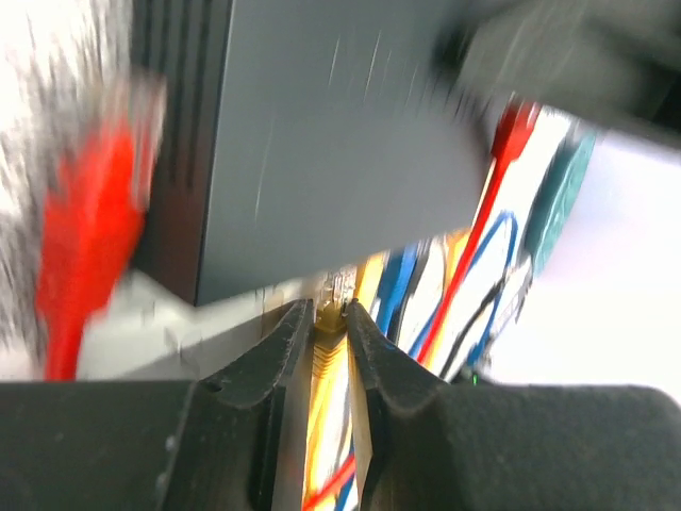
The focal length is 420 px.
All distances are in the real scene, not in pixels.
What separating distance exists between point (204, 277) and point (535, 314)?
0.761 metres

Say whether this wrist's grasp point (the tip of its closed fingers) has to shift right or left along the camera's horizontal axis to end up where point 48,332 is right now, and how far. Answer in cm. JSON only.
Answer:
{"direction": "left", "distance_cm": 5.4}

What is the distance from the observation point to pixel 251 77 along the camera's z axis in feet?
0.205

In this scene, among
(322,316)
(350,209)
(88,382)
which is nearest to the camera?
(88,382)

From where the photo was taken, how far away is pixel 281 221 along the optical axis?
3.17 inches

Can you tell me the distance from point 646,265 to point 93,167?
718 mm

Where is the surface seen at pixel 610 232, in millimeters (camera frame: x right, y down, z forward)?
(409, -39, 608)

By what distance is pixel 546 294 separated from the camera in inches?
27.53

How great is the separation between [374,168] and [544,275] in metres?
0.683

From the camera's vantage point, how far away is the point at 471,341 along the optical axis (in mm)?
454

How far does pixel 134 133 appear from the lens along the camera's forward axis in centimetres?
6.8

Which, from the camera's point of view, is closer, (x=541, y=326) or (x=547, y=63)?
(x=547, y=63)

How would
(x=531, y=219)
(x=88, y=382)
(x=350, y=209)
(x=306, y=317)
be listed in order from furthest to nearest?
(x=531, y=219) > (x=306, y=317) > (x=350, y=209) > (x=88, y=382)

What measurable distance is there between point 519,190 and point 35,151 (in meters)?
0.388

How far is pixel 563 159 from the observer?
48.2cm

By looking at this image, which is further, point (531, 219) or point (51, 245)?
point (531, 219)

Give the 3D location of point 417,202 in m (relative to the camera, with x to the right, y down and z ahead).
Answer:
(0.028, -0.018, 0.136)

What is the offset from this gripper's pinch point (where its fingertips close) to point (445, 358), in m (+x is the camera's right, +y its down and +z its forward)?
(0.104, 0.071, 0.228)

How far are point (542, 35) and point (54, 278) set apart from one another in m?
0.127

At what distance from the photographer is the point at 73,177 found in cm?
6.7

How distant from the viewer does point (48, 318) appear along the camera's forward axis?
0.075 m

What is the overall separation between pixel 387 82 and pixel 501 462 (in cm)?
8.4

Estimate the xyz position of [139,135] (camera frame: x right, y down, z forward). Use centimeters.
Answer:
(-3.1, -2.0, 6.8)

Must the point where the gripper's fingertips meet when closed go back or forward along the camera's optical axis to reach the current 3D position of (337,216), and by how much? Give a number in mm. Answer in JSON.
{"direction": "back", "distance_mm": 52}

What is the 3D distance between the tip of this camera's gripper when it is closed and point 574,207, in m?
0.613

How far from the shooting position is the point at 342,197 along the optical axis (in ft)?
0.312

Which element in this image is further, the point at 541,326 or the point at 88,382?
the point at 541,326
